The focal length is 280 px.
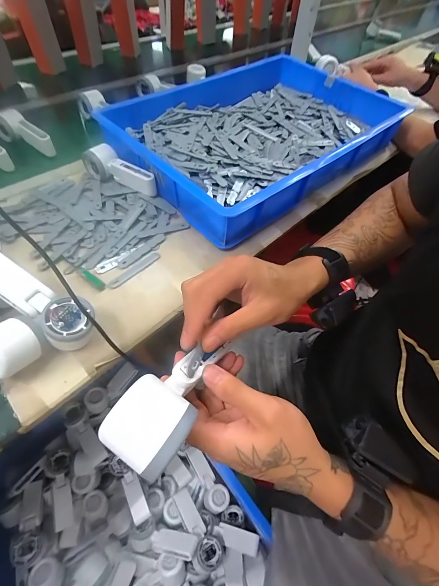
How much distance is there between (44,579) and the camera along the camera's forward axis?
21.84 inches

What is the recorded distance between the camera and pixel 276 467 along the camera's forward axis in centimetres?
22.7

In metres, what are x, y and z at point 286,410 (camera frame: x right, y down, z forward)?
(0.056, 0.098, 0.236)

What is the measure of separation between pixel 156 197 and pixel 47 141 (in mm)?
275

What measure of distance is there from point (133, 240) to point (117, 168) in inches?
6.76

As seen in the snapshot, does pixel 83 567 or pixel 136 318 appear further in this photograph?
pixel 83 567

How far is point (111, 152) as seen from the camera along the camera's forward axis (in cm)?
54.6

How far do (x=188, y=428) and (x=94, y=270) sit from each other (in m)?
0.325

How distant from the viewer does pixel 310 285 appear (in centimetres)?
30.3

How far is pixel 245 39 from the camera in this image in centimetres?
129.0

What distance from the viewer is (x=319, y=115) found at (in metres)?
0.741

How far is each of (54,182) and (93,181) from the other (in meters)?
0.073

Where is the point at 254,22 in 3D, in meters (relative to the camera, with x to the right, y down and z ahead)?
(0.174, -1.323, 1.376)

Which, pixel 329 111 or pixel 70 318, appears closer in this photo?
pixel 70 318

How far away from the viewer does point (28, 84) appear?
2.669 ft

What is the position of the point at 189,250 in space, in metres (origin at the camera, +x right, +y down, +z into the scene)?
(-0.052, -0.072, 0.478)

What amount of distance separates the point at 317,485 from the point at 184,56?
1555 millimetres

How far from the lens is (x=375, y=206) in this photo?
370mm

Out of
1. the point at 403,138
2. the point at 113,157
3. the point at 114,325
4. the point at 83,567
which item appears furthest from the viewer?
the point at 403,138

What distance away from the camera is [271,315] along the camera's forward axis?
0.266 meters

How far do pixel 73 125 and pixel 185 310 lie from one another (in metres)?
0.854

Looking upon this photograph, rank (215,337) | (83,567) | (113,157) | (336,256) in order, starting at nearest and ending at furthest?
1. (215,337)
2. (336,256)
3. (113,157)
4. (83,567)
